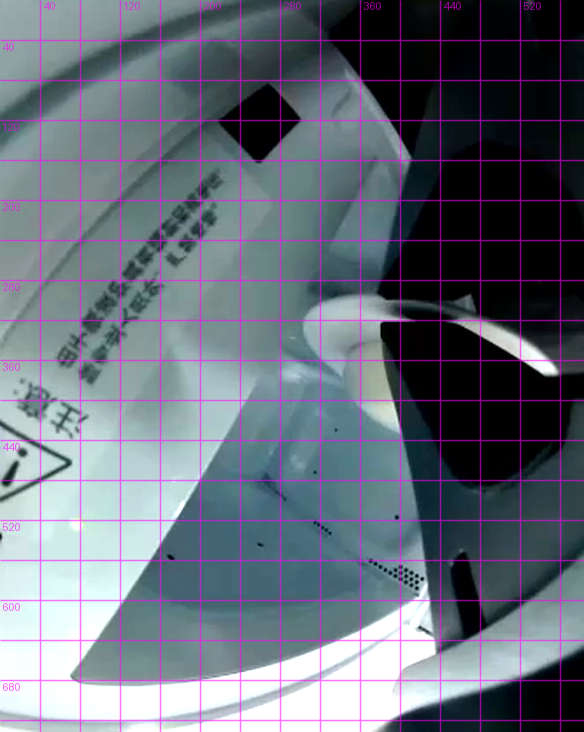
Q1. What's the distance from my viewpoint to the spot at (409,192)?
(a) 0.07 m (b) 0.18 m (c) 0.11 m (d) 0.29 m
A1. (a) 0.07 m

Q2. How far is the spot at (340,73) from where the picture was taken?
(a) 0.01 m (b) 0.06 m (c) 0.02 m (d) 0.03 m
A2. (b) 0.06 m

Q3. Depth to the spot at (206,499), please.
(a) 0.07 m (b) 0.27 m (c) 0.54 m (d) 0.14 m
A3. (b) 0.27 m

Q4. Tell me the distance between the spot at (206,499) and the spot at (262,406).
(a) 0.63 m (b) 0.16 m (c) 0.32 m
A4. (b) 0.16 m

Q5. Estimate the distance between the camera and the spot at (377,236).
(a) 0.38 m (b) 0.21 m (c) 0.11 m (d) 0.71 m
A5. (c) 0.11 m

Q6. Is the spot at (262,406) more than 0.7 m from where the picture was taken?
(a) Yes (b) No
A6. (b) No

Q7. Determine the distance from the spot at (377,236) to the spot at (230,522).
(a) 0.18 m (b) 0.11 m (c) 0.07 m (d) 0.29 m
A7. (d) 0.29 m

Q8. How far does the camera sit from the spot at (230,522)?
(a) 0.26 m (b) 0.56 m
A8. (a) 0.26 m

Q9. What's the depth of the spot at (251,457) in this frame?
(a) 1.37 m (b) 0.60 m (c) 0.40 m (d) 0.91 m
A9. (c) 0.40 m

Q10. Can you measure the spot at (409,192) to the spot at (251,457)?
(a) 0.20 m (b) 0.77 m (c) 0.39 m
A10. (c) 0.39 m

